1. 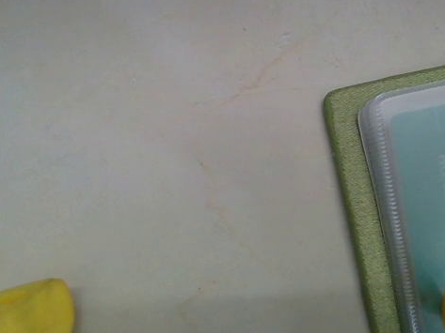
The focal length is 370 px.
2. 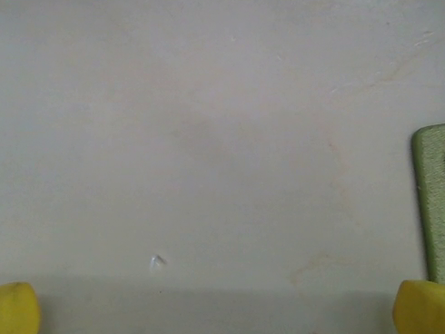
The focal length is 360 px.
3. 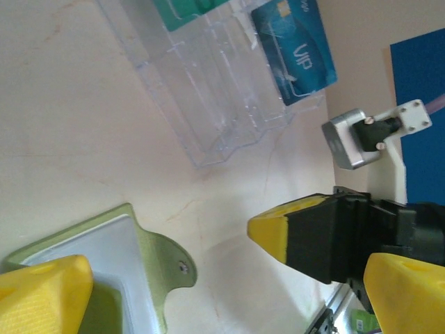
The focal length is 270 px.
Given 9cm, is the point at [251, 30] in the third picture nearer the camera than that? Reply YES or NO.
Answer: NO
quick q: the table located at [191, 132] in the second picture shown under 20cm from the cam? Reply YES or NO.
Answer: YES
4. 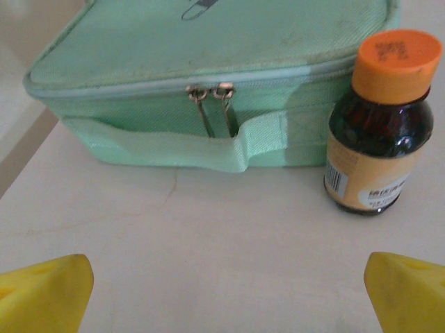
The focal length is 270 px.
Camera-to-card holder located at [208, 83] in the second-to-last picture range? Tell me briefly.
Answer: Depth: 27.6cm.
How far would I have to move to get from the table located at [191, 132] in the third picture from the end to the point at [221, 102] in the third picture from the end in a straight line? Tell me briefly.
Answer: Approximately 1.2cm.
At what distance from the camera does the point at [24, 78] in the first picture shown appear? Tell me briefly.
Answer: Roughly 10.1cm from the viewpoint.
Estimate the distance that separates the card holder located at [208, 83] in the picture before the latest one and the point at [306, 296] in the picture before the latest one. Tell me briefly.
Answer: Looks like 35.1cm.
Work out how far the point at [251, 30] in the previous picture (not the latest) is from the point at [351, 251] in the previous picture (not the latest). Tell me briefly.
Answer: About 18.7cm apart.
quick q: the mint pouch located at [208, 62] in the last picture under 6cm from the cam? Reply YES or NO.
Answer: NO
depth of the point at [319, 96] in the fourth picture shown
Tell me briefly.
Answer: About 14.0cm from the camera.
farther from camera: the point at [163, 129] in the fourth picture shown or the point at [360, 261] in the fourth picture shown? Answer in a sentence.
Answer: It would be the point at [163, 129] in the fourth picture shown.
